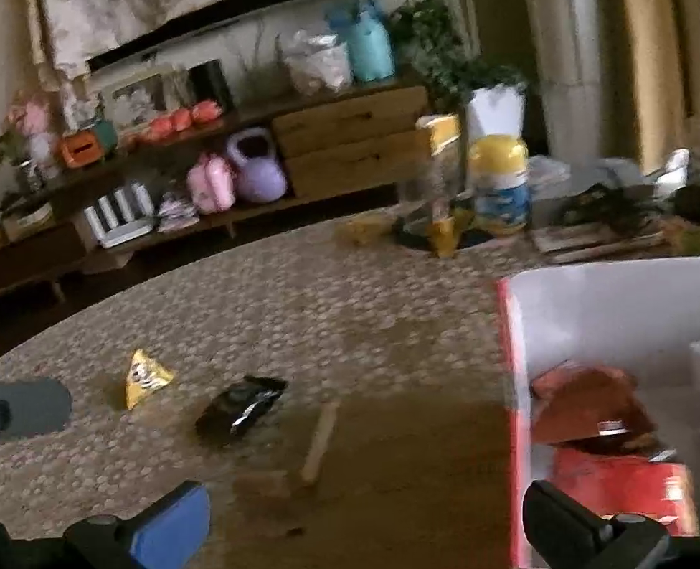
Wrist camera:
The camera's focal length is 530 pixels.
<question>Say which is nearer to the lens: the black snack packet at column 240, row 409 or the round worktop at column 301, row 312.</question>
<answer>black snack packet</answer>
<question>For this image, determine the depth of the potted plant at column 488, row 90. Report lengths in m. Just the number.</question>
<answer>1.592</answer>
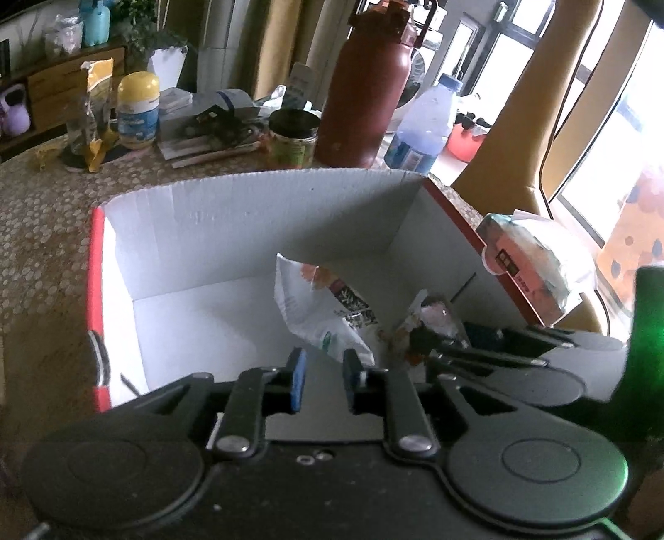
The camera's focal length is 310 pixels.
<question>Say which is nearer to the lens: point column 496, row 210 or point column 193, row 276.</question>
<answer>point column 193, row 276</answer>
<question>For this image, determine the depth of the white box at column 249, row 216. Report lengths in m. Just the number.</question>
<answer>0.224</answer>
